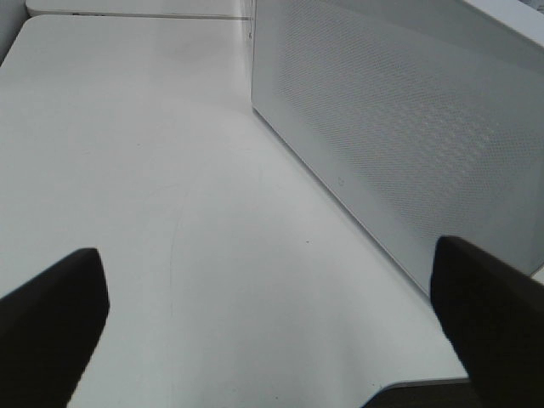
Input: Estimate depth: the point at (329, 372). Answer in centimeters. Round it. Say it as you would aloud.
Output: thirty-four centimetres
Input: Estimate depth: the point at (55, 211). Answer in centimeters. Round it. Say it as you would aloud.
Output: forty-two centimetres
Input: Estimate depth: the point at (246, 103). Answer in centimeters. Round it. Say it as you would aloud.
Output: fifty-six centimetres
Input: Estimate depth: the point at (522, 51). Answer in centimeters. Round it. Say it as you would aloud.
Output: twenty-three centimetres
